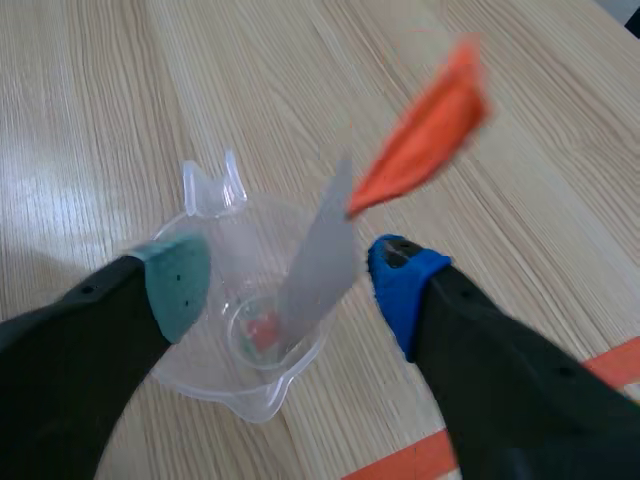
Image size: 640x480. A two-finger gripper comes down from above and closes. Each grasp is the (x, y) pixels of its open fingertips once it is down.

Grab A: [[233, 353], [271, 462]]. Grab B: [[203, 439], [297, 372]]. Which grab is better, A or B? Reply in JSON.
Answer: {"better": "A", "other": "finger_hits_object"}

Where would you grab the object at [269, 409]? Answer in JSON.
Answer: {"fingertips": [[251, 365], [260, 452]]}

